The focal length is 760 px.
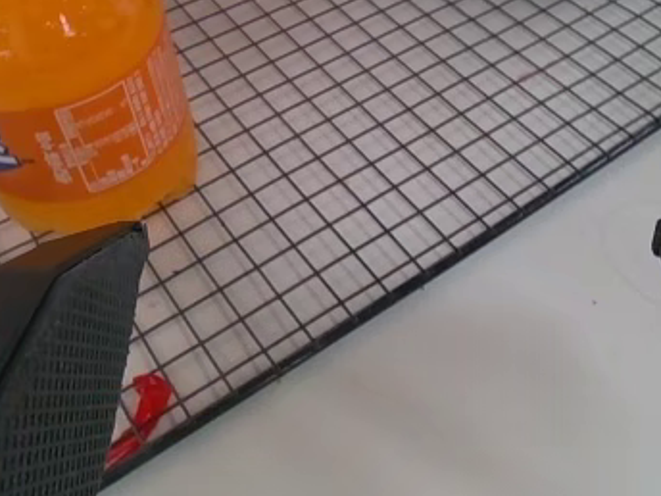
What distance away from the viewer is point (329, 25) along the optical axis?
287mm

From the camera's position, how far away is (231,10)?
0.972 ft

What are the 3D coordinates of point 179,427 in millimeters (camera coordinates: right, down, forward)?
(-38, 45, 196)

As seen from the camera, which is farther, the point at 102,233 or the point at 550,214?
the point at 550,214

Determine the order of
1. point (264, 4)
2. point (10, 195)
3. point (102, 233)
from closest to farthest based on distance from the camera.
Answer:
point (102, 233) < point (10, 195) < point (264, 4)

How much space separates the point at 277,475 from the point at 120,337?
4.06 inches

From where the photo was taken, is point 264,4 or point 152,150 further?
point 264,4

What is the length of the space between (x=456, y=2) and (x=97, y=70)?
16.2cm

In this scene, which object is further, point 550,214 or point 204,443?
point 550,214

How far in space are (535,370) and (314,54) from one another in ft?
0.466

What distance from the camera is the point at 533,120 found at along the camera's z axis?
252mm

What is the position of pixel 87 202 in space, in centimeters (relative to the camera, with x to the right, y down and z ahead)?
(-6.8, -1.3, 21.2)

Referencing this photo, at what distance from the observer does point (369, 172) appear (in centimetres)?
24.3

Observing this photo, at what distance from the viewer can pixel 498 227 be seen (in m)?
0.225

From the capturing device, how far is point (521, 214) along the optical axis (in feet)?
0.748

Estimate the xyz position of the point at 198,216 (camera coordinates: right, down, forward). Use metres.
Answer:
(-0.041, -0.010, 0.237)

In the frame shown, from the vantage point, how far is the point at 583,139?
0.806 feet

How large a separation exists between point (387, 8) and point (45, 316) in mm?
243

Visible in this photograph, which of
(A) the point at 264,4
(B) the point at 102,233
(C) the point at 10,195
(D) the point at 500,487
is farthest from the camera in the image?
(A) the point at 264,4

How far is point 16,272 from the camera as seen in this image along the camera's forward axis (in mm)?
83

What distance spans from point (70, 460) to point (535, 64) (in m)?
0.230

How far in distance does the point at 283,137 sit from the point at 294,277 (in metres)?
0.057

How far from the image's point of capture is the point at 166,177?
221 mm
